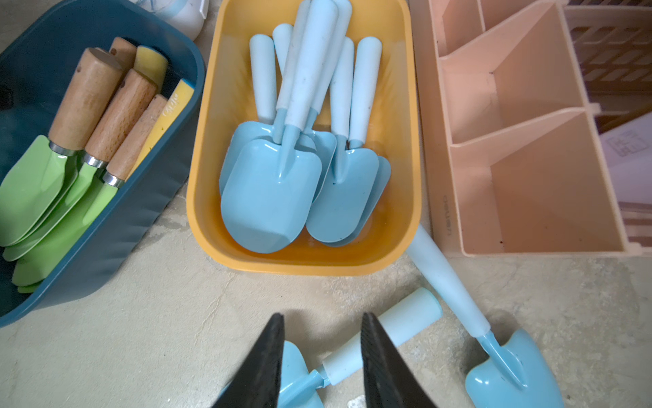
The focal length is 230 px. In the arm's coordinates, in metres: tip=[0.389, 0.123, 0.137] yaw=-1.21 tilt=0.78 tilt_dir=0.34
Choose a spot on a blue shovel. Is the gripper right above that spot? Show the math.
Blue shovel: pixel (272, 180)
Spot straight below the gripper: (319, 306)
Error right in the image ≈ -0.042 m
Error up in the image ≈ 0.095 m
Image right, in the arm's axes = (cos(yaw), sin(yaw)) = (cos(-1.21), sin(-1.21)) = (0.353, -0.936)
Image up, in the arm's axes = (-sin(yaw), cos(yaw)) = (0.936, 0.353)
Move = error right × image right + error up × image up = -0.042 × (0.353, -0.936) + 0.095 × (0.936, 0.353) = (0.074, 0.073) m
New position = tip + move = (0.389, 0.123) + (0.074, 0.073) = (0.463, 0.196) m
Distance to move = √(0.074² + 0.073²) = 0.104 m
Lined up (within 0.02 m)? 0.104 ≥ 0.02, so no
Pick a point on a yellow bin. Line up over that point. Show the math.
Yellow bin: pixel (248, 17)
Spot straight below the gripper: (319, 306)
Error right in the image ≈ -0.077 m
Error up in the image ≈ 0.251 m
Image right, in the arm's axes = (cos(yaw), sin(yaw)) = (cos(-1.21), sin(-1.21)) = (0.353, -0.936)
Image up, in the arm's axes = (-sin(yaw), cos(yaw)) = (0.936, 0.353)
Move = error right × image right + error up × image up = -0.077 × (0.353, -0.936) + 0.251 × (0.936, 0.353) = (0.208, 0.161) m
New position = tip + move = (0.389, 0.123) + (0.208, 0.161) = (0.597, 0.284) m
Distance to move = √(0.208² + 0.161²) = 0.263 m
Already lined up (within 0.02 m)? 0.263 ≥ 0.02, so no
